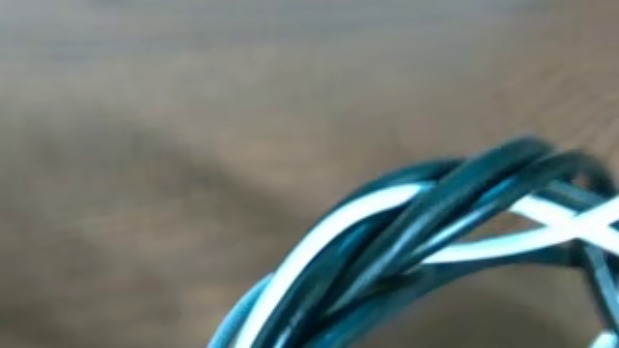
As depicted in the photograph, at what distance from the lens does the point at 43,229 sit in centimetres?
30.6

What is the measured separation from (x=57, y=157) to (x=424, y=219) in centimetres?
28.3

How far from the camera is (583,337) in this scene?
0.422 m

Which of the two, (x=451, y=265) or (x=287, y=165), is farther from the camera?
(x=287, y=165)

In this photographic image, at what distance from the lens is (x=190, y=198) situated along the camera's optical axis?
35.4 cm

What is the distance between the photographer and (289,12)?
48.3cm

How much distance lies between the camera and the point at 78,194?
32.5cm

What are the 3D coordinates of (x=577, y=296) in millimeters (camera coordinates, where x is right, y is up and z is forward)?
(177, -83, 440)

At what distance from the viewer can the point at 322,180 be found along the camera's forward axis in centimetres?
40.3

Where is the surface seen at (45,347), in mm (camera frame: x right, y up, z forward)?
(-123, -80, 275)

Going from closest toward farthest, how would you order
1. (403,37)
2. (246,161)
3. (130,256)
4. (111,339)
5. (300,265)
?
(300,265) < (111,339) < (130,256) < (246,161) < (403,37)

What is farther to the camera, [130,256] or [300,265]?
[130,256]

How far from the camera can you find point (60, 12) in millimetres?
391

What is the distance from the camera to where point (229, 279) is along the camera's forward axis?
33.5 centimetres

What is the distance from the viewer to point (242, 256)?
0.348 m

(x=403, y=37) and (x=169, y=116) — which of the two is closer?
(x=169, y=116)

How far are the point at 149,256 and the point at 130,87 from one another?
11.5 cm

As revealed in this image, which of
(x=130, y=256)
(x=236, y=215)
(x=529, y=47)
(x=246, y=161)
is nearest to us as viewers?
(x=130, y=256)

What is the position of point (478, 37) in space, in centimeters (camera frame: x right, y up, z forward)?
(14.1, 11.5, 56.7)

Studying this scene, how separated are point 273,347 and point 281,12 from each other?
417 millimetres

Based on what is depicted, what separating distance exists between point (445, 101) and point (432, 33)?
74 millimetres

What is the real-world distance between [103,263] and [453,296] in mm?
213

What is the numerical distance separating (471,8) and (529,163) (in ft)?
1.675
